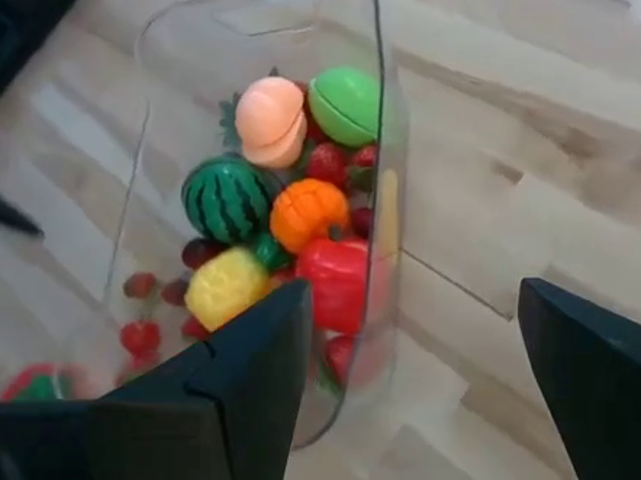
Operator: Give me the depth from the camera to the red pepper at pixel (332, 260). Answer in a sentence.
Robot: The camera is 273 mm from the red pepper at pixel (332, 260).
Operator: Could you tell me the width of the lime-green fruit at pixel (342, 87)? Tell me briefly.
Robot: 49 mm
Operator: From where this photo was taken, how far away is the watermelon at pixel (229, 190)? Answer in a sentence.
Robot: Its depth is about 308 mm.
